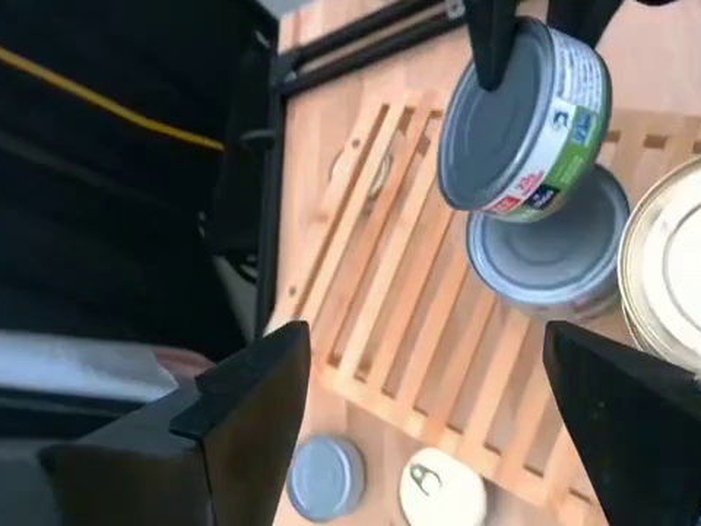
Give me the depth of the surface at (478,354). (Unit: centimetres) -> Around 31.1 cm.
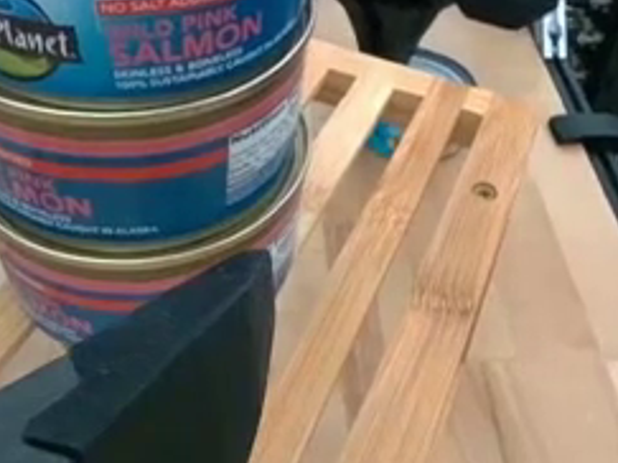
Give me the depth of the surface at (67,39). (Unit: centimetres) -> Around 15.2 cm.
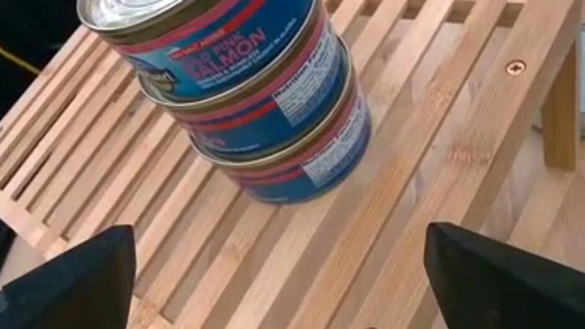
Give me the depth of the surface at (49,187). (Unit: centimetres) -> Around 34.7 cm.
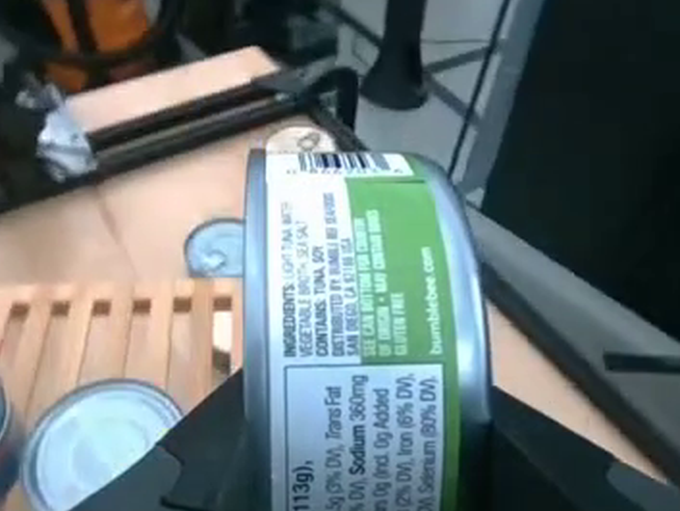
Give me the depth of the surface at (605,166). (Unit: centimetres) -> Around 149.8 cm.
